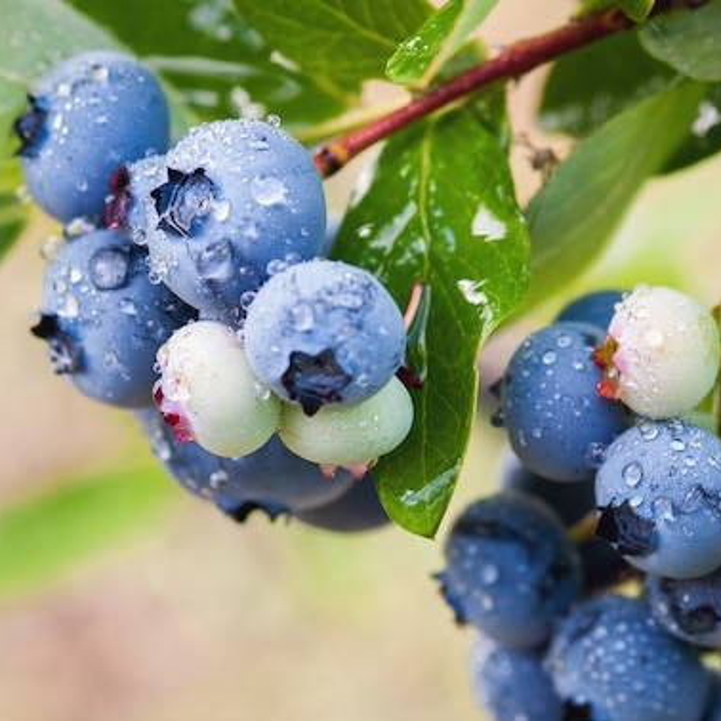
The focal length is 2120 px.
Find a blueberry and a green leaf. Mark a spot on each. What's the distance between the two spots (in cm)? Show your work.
Blueberry: at (245, 475), depth ≈ 18.8 cm
Green leaf: at (464, 277), depth ≈ 18.0 cm
Difference in the image plane ≈ 2.6 cm
Depth difference = 18.8 − 18.0 = 0.8 cm
Total distance = √(difference in the image plane² + depth difference²) = √(2.6² + 0.8²) = 2.7 cm
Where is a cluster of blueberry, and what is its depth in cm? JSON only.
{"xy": [636, 550], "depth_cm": 17.6}
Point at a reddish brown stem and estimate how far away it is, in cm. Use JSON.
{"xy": [473, 81], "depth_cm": 19.1}
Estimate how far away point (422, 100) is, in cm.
19.2
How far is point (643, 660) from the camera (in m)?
0.198
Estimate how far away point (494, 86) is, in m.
0.196
